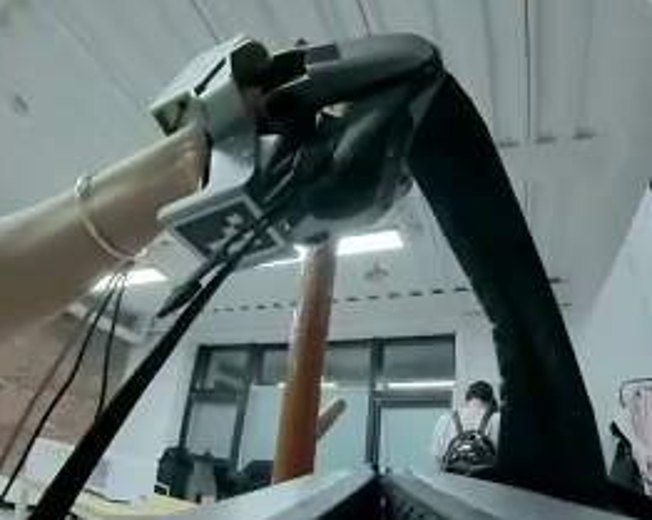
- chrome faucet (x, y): chrome faucet not found
